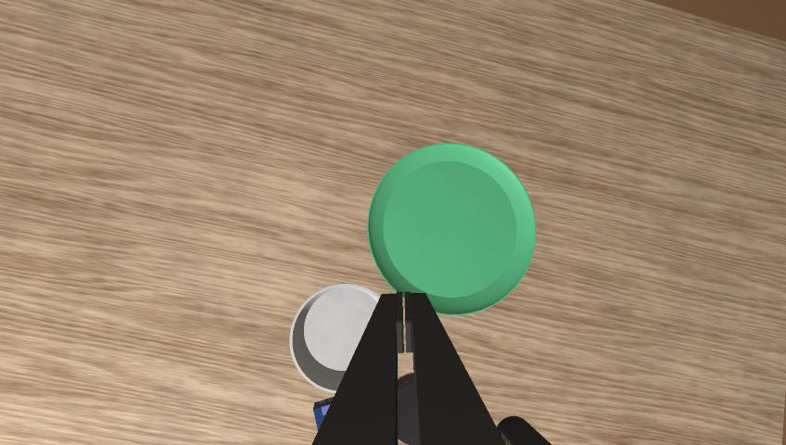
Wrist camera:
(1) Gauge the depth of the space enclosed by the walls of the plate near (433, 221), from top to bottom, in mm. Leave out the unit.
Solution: 14
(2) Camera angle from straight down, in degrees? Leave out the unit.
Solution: 9
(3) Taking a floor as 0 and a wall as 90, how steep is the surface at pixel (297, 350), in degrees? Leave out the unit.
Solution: 85
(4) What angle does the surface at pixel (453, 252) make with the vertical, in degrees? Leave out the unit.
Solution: 90
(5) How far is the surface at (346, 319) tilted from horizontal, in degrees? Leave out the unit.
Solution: 0
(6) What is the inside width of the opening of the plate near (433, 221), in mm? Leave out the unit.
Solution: 246
